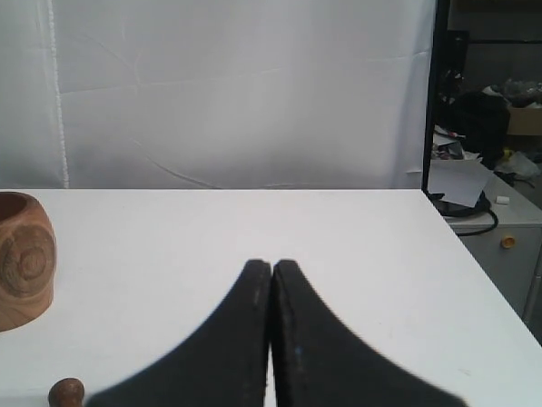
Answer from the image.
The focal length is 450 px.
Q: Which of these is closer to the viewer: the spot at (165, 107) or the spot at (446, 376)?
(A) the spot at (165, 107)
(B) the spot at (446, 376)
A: (B) the spot at (446, 376)
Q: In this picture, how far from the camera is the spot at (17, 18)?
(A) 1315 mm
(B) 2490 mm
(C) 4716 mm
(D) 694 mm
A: (D) 694 mm
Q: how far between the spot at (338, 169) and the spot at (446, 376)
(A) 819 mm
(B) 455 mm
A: (B) 455 mm
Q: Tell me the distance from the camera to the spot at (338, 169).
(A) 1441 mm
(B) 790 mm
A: (B) 790 mm
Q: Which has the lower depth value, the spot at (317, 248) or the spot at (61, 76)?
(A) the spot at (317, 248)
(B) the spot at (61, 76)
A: (A) the spot at (317, 248)
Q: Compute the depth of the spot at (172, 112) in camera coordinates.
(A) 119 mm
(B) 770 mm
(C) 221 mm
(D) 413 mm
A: (B) 770 mm
